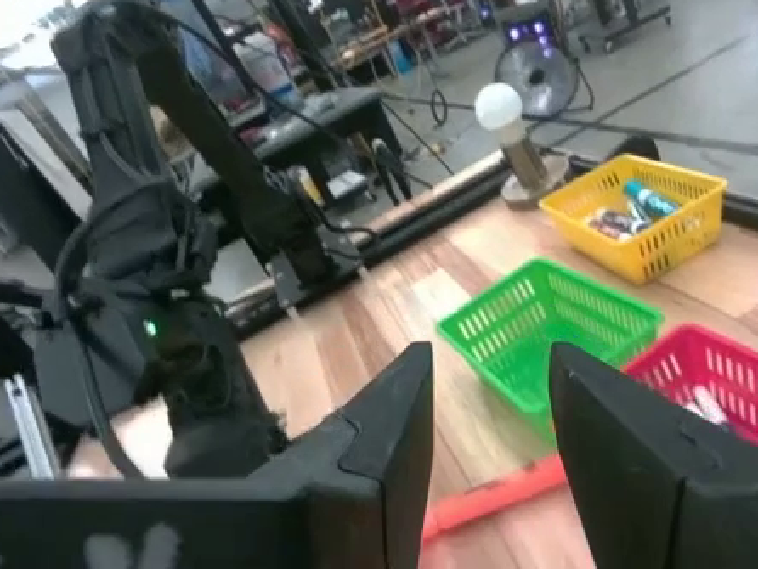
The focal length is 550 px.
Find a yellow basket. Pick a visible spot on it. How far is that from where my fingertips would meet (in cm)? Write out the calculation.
Where the fingertips would meet: at (493, 359), depth: about 10.9 cm
Yellow basket: at (638, 257), depth: about 46.1 cm
Ahead = object depth - fingertip depth = 46.1 - 10.9 = 35.2 cm
Right of the fingertips: about 15.6 cm
Down from the fingertips: about -2.6 cm
Distance = sqrt(ahead^2 + right^2 + down^2) = sqrt(35.2^2 + 15.6^2 + (-2.6)^2) = 38.6 cm
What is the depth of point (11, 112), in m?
3.734
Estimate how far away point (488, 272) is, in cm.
61.8
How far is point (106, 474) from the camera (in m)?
0.594
